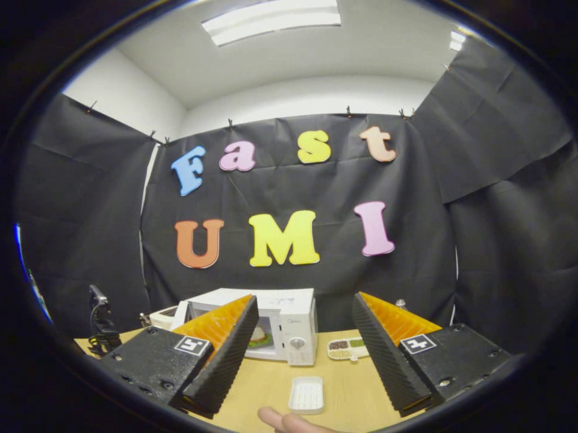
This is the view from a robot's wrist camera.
Input: What's the z-distance of the spot at pixel (294, 90) from the camera? Reply in plain English.
Output: Looks like 151.9 cm.
Input: Please tell me the depth of the spot at pixel (337, 162) as seen from the camera. Reply in plain English.
Output: Somewhere near 103.6 cm.
Input: Report the point-to-point distance between the microwave oven @ (272, 325) and the spot at pixel (337, 162). Reply in plain English.
Output: 95.9 cm
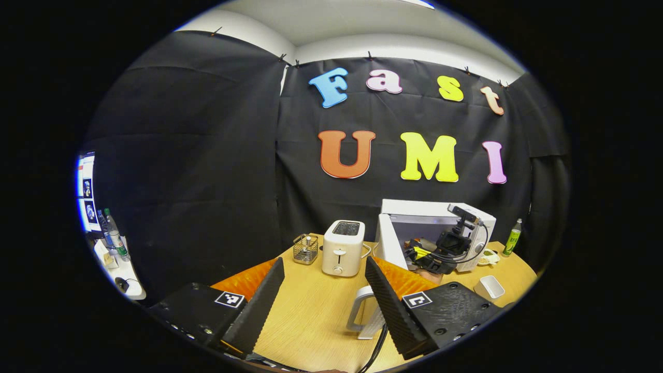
Input: What's the z-distance of the white toaster @ (342, 247) from the camera? Reply in plain English.
Output: Looks like 43.0 cm.
Input: Please tell me the depth of the spot at pixel (194, 239) as seen from the camera. Reply in plain English.
Output: Somewhere near 52.3 cm.
Input: Report the point-to-point distance between the white toaster @ (342, 247) and the spot at pixel (189, 203). Reply in plain English.
Output: 64.6 cm
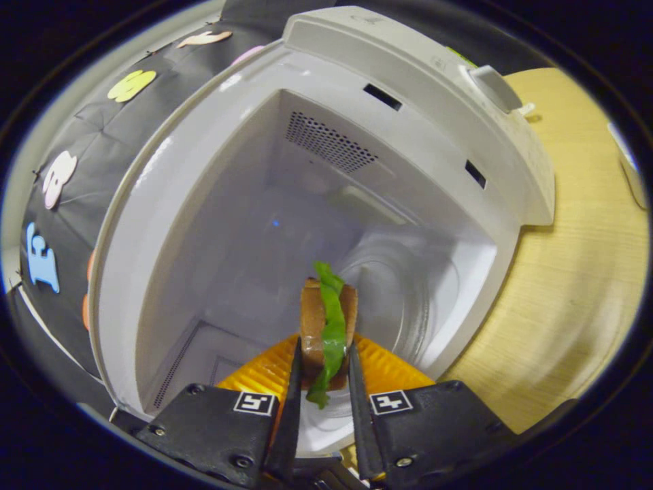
Input: What's the z-distance of the spot at pixel (137, 224) from the camera? Reply in plain English.
Output: Looks like 6.6 cm.
Input: Please tell me the depth of the open microwave @ (397, 136) as seen from the camera. Reply in plain English.
Output: Somewhere near 9.5 cm.
Input: Report the point-to-point distance between the spot at pixel (137, 224) and the open microwave @ (397, 136). Reply in plain English.
Output: 13.1 cm
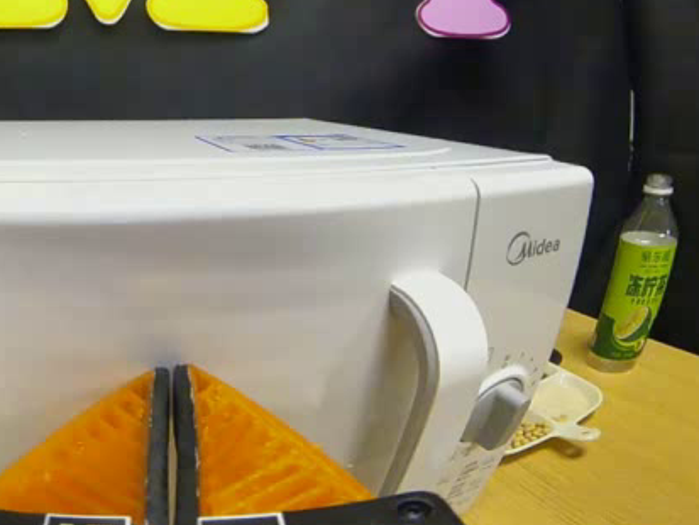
Input: What's the z-distance of the knob @ (500, 405) from the camera? Reply in plain English.
Output: Looks like 21.9 cm.
Input: Please tell me the depth of the spot at pixel (535, 373) as seen from the camera. Reply in plain English.
Output: Somewhere near 23.9 cm.
Input: Report the point-to-point distance between the spot at pixel (307, 331) and the spot at pixel (263, 243). Reply in plain English.
Output: 3.6 cm
